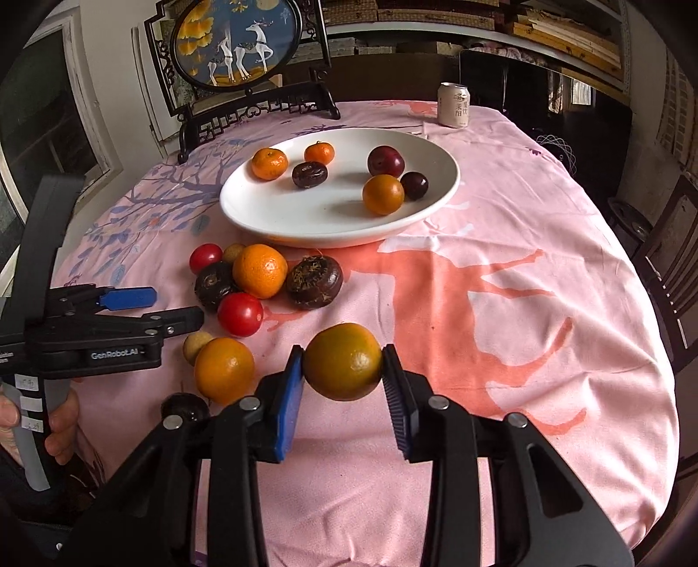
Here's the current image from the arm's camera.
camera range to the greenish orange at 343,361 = 10.5 centimetres.
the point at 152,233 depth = 29.3 centimetres.
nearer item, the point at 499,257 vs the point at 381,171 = The point at 499,257.
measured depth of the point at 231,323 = 15.9 centimetres.
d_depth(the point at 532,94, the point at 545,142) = 71.3 centimetres.
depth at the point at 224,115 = 50.5 centimetres.
